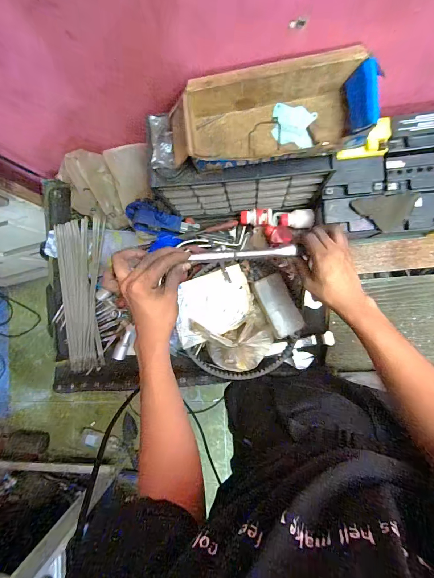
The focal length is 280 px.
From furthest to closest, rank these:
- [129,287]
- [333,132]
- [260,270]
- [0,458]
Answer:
1. [0,458]
2. [260,270]
3. [333,132]
4. [129,287]

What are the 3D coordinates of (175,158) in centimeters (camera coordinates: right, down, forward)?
(-6.4, -20.1, 43.8)

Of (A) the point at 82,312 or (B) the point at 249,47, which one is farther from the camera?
(A) the point at 82,312

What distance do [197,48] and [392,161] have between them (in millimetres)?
383

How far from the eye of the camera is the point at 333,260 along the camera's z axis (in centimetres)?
43.5

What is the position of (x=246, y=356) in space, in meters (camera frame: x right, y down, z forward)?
(0.058, 0.131, 0.552)

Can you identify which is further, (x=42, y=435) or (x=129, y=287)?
(x=42, y=435)

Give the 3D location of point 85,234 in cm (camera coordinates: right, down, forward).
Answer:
(-30.8, -12.7, 66.2)

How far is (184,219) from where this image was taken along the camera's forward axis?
639mm

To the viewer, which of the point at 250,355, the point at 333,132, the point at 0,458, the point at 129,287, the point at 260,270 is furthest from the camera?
the point at 0,458

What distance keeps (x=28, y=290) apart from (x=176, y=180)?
139.0cm

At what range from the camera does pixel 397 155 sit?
1.693 feet

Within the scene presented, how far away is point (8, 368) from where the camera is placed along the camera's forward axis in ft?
4.91

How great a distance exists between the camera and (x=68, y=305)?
2.191 feet

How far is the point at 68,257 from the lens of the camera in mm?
666

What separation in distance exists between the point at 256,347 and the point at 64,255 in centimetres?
48.9

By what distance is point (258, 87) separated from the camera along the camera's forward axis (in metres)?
0.40

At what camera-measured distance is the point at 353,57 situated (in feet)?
1.20

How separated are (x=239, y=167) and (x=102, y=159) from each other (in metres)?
0.33

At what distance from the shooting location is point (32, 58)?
1.217 ft

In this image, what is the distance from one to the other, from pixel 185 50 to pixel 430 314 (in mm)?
669

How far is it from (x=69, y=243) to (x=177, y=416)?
0.48 m
